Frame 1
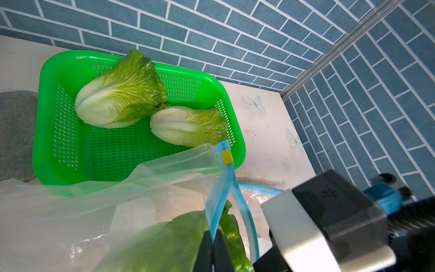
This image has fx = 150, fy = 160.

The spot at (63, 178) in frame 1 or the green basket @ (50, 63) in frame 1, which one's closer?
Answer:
the spot at (63, 178) in frame 1
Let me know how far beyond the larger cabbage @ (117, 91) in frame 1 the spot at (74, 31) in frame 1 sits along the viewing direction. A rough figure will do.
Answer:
8 cm
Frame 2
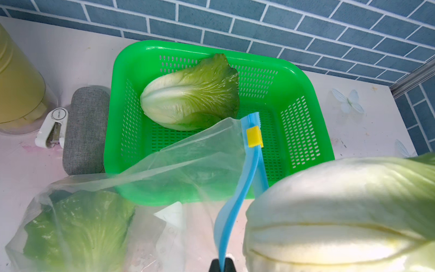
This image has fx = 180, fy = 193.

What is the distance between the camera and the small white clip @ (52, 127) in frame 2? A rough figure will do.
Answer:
31 cm
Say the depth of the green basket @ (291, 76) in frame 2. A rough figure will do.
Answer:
39 cm
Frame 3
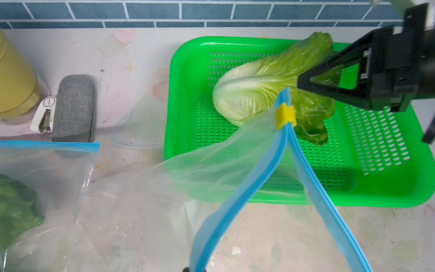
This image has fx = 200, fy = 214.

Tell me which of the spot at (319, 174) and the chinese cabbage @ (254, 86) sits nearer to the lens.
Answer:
the chinese cabbage @ (254, 86)
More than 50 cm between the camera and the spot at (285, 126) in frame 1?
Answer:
yes
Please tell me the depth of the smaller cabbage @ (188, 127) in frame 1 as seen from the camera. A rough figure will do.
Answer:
34 cm
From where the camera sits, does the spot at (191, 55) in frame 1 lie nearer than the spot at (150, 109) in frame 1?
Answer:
no
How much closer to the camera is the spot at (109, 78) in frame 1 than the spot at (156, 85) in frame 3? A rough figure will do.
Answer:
14 cm
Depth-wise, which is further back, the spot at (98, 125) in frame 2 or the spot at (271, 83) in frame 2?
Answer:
the spot at (271, 83) in frame 2
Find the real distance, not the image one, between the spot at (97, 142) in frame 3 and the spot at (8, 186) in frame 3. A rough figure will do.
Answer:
13 cm
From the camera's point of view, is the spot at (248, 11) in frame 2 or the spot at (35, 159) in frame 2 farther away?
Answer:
the spot at (248, 11) in frame 2
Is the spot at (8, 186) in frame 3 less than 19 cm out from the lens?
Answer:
no
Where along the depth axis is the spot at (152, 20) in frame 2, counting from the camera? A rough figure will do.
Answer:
43 cm
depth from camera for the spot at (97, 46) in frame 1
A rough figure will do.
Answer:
40 cm
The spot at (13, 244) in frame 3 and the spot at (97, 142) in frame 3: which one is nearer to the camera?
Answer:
the spot at (13, 244) in frame 3
